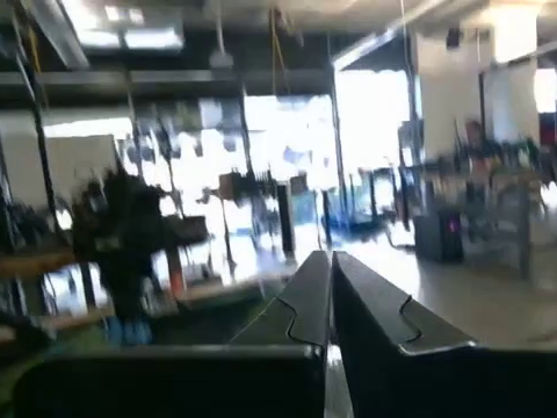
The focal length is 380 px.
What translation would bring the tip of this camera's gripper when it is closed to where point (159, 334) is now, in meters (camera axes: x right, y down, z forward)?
(-0.228, 0.207, 0.575)

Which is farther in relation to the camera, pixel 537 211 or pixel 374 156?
pixel 374 156

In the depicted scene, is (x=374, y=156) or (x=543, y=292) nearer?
(x=543, y=292)

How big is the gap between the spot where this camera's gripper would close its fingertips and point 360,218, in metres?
4.36

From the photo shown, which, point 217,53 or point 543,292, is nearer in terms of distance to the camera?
point 543,292

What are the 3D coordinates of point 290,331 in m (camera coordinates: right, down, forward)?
(0.002, 0.020, 0.062)

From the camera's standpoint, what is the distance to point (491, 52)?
421.8 cm

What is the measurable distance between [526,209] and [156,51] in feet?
12.49

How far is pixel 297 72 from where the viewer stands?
4232mm

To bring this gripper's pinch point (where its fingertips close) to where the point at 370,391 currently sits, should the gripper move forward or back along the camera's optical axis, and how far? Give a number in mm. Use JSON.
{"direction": "back", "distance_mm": 40}

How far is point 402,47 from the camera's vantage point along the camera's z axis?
4297mm

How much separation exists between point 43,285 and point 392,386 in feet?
5.97

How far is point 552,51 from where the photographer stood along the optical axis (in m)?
4.14

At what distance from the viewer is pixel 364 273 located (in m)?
0.09

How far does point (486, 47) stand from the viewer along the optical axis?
4.21 m

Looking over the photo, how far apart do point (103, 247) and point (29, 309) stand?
125.5cm

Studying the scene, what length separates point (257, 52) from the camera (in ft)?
13.65

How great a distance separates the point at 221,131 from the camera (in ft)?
13.55

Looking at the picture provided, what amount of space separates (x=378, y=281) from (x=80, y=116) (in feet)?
14.60

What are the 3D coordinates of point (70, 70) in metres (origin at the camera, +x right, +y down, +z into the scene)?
(-2.096, -1.400, 3.891)

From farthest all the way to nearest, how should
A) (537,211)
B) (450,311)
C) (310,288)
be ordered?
1. (537,211)
2. (450,311)
3. (310,288)

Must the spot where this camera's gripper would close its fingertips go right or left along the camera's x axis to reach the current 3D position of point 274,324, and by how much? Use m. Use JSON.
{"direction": "left", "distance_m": 0.018}

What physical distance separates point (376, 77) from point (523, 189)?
2.19 meters

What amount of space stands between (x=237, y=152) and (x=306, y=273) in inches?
163.23

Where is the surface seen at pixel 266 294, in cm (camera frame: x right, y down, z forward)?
(-2.4, 17.8, 79.1)

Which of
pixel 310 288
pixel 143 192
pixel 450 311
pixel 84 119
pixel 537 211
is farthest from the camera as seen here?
pixel 84 119

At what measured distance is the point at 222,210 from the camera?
414.8cm
